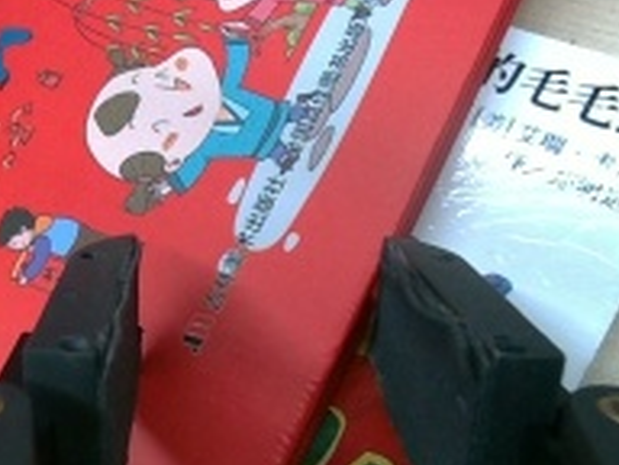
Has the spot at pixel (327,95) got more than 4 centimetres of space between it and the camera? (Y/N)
Y.
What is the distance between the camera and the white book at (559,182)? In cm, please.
Around 12.1 centimetres.
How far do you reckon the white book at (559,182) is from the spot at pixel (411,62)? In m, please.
Around 0.034 metres.
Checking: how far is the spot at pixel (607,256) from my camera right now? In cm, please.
Around 11.5 centimetres.
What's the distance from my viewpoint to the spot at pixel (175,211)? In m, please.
Around 0.105 metres.
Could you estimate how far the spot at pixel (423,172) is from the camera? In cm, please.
Around 10.0 centimetres.
